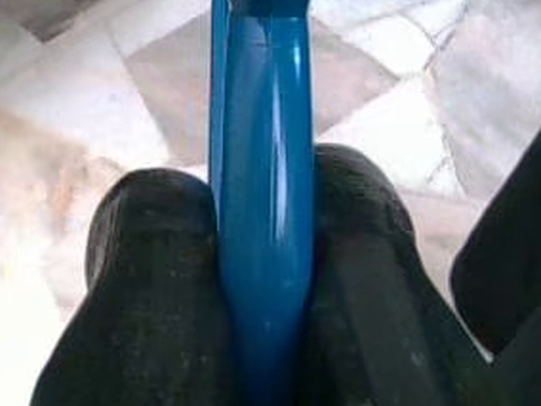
From the camera's viewpoint, the closer of point 141,113 and point 279,191 is point 279,191.
Point 8,317 and point 404,267 differ in depth, and the closer of them is point 404,267.
The camera sees point 130,363 at a depth of 2.4 inches.
Going straight from point 8,317 to point 279,191 covers 34.8 inches.
